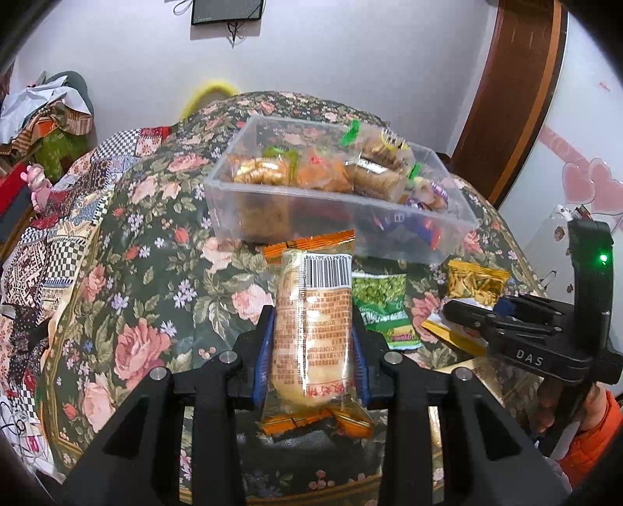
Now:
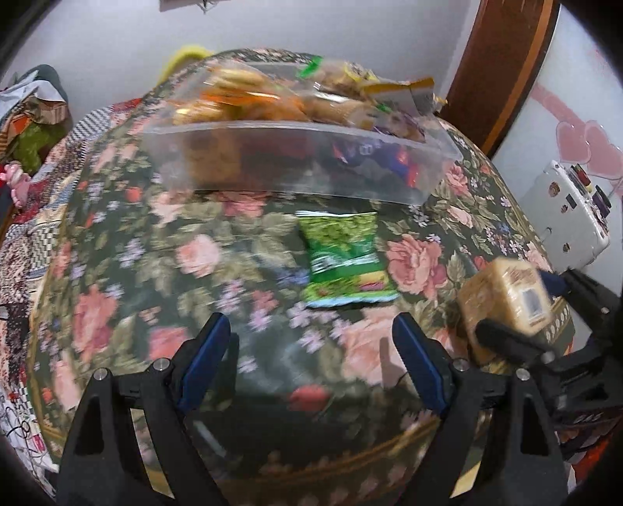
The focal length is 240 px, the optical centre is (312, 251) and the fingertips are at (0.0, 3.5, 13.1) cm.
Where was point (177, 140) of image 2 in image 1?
[236, 196]
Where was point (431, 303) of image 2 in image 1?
[446, 351]
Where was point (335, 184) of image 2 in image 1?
[370, 246]
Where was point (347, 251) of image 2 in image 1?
[383, 308]
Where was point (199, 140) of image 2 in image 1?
[257, 200]
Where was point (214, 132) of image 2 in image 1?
[274, 196]
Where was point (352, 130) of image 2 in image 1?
[392, 205]
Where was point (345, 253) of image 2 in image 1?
[382, 310]
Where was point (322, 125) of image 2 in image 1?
[367, 200]
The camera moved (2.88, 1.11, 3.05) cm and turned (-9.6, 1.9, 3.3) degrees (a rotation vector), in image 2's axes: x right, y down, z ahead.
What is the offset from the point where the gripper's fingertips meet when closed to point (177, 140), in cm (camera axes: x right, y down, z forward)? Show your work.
Same point in image 1: (236, 196)
Lens distortion: too large to triangulate
Depth ≈ 14.1 cm
Right of the camera ≈ -9.9 cm
Down from the camera ≈ -8.1 cm
Offset = (right, down, depth) - fingertips = (-9.9, -8.1, 14.1) - (0.0, 3.5, 13.1) = (-9.9, -11.6, 1.0) cm
Between the fingers? no
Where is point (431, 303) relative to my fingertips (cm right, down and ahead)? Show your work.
Same point in image 1: (446, 351)
Lens distortion: too large to triangulate
Depth ≈ 15.9 cm
Right of the camera ≈ 8.8 cm
Down from the camera ≈ 3.9 cm
Offset = (right, down, depth) - fingertips = (8.8, 3.9, 15.9) - (0.0, 3.5, 13.1) = (8.8, 0.4, 2.8) cm
Between the fingers? no
